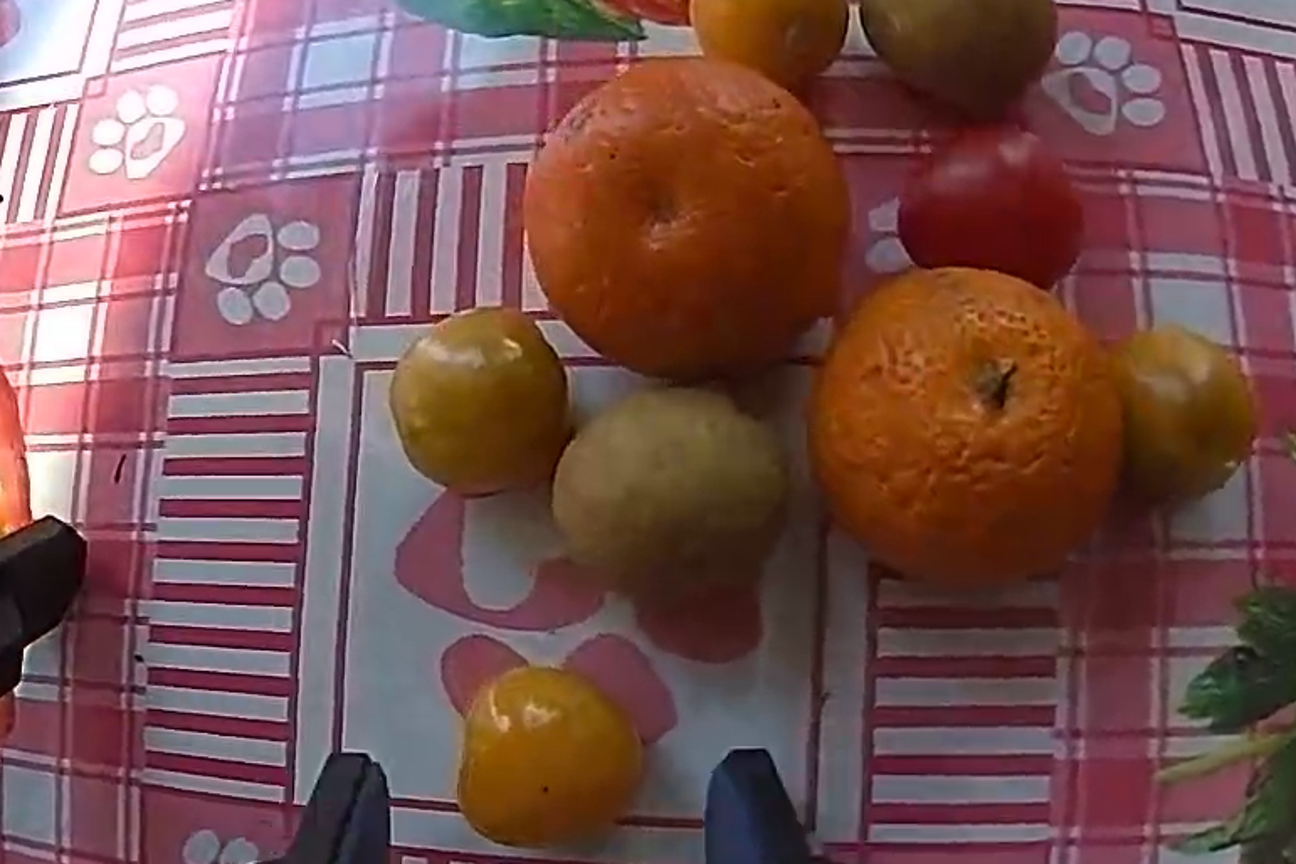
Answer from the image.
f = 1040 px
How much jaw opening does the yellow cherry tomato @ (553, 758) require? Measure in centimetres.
roughly 2.1 centimetres
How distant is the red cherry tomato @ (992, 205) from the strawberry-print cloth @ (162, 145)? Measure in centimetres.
roughly 13.2 centimetres
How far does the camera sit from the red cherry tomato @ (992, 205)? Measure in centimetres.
roughly 11.3 centimetres
